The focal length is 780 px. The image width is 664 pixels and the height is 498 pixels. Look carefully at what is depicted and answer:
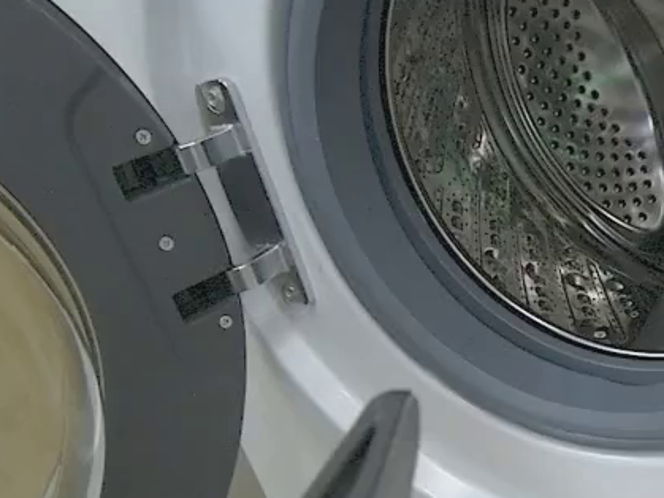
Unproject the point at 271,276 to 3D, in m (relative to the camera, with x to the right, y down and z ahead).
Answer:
(-0.035, 0.018, 0.516)

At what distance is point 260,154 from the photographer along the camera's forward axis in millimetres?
494

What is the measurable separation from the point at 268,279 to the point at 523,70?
1.300 feet

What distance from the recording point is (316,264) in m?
0.510

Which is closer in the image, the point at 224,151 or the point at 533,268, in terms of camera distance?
the point at 224,151

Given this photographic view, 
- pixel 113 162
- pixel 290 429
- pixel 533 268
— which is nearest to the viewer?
pixel 113 162

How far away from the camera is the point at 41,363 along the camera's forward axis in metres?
0.440

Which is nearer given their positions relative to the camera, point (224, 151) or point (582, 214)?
point (224, 151)

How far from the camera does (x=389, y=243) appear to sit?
50.1cm

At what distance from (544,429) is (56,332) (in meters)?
0.266

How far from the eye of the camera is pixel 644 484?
0.410 metres

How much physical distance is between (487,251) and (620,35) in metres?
0.230

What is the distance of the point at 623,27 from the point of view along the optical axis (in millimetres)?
693

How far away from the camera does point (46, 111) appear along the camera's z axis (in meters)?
0.434

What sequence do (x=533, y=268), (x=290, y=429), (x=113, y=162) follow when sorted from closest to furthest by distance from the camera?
1. (x=113, y=162)
2. (x=290, y=429)
3. (x=533, y=268)

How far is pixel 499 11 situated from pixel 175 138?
416mm

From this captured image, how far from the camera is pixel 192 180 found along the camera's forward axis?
480 mm

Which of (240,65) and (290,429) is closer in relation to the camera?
(240,65)

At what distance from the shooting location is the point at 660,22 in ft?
2.192

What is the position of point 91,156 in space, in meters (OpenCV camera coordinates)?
(-0.116, -0.044, 0.448)

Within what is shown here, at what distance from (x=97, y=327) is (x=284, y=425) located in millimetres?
174

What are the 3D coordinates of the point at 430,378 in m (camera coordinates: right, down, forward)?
(0.060, 0.081, 0.491)

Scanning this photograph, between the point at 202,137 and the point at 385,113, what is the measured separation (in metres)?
0.105
